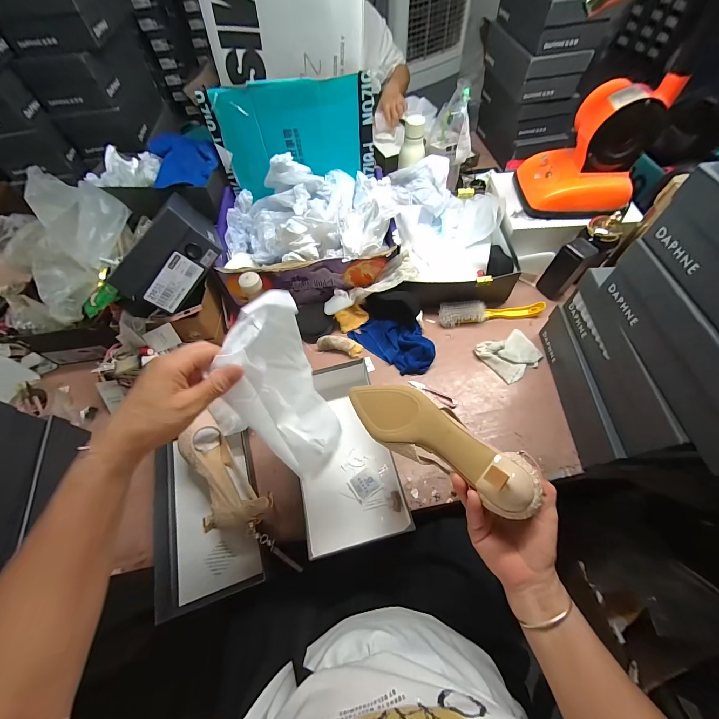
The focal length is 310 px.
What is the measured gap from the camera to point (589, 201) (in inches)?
26.54

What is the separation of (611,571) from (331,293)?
96.9 centimetres

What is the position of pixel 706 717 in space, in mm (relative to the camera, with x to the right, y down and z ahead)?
(633, 653, 563)

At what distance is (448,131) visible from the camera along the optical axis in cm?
79.2

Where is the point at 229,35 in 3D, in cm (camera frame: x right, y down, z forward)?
(-23.6, -59.0, 56.2)

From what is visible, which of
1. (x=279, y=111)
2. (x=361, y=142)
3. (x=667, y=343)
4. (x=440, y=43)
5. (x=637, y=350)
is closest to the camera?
(x=667, y=343)

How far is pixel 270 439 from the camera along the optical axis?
348 millimetres

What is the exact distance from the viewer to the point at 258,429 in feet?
1.086

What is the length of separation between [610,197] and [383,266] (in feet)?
1.669

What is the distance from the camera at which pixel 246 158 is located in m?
0.742

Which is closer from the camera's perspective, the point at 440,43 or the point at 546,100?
the point at 546,100

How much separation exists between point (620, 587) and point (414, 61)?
2579 millimetres

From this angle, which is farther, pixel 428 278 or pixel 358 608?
pixel 428 278

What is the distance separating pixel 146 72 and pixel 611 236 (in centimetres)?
128.4

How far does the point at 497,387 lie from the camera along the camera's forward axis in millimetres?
633

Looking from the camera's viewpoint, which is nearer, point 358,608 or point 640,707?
point 640,707

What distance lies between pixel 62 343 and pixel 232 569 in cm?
67.4

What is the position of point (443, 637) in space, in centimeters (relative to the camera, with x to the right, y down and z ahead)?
(10.8, 35.7, 39.7)

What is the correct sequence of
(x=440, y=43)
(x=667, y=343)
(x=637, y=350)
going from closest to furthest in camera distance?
(x=667, y=343) < (x=637, y=350) < (x=440, y=43)

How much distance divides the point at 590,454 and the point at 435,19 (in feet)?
7.761

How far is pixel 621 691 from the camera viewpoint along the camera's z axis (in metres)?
0.274

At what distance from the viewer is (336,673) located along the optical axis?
13.12 inches

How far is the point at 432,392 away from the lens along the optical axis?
63.4 cm
